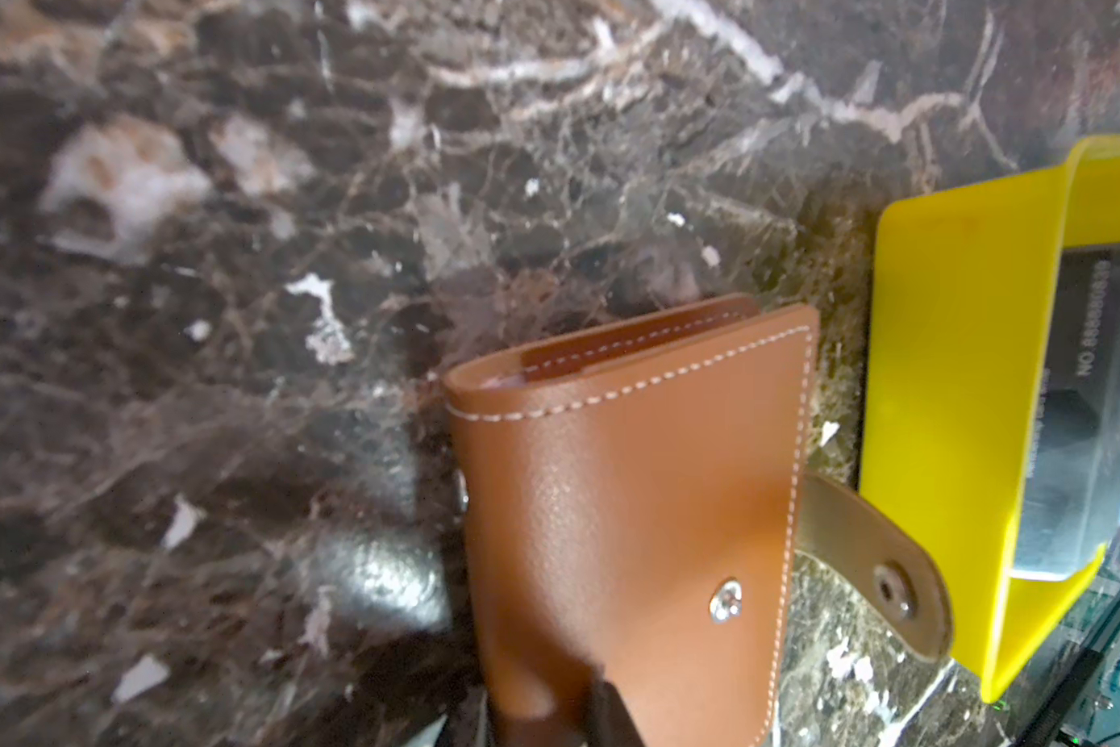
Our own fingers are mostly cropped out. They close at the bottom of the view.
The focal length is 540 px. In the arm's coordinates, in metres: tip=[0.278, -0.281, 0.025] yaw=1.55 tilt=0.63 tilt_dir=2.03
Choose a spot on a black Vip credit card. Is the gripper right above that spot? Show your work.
Black Vip credit card: pixel (1109, 279)
Spot straight below the gripper: (527, 715)
Error right in the picture ≈ 0.151 m
Error up in the picture ≈ 0.070 m
Picture right, in the arm's axes = (cos(yaw), sin(yaw)) = (cos(1.55), sin(1.55)) = (0.021, 1.000)
Picture up, in the arm's axes = (-sin(yaw), cos(yaw)) = (-1.000, 0.021)
Move = error right × picture right + error up × picture up = 0.151 × (0.021, 1.000) + 0.070 × (-1.000, 0.021) = (-0.067, 0.152) m
Goal = tip + move = (0.278, -0.281) + (-0.067, 0.152) = (0.211, -0.129) m
Distance to move = √((-0.067)² + 0.152²) = 0.166 m
Lined up (within 0.02 m)? 0.166 ≥ 0.02, so no
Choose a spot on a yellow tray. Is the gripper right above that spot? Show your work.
Yellow tray: pixel (970, 245)
Spot straight below the gripper: (527, 715)
Error right in the picture ≈ 0.110 m
Error up in the picture ≈ 0.077 m
Picture right, in the arm's axes = (cos(yaw), sin(yaw)) = (cos(1.55), sin(1.55)) = (0.021, 1.000)
Picture up, in the arm's axes = (-sin(yaw), cos(yaw)) = (-1.000, 0.021)
Move = error right × picture right + error up × picture up = 0.110 × (0.021, 1.000) + 0.077 × (-1.000, 0.021) = (-0.075, 0.112) m
Goal = tip + move = (0.278, -0.281) + (-0.075, 0.112) = (0.203, -0.169) m
Distance to move = √((-0.075)² + 0.112²) = 0.135 m
Lined up (within 0.02 m)? 0.135 ≥ 0.02, so no
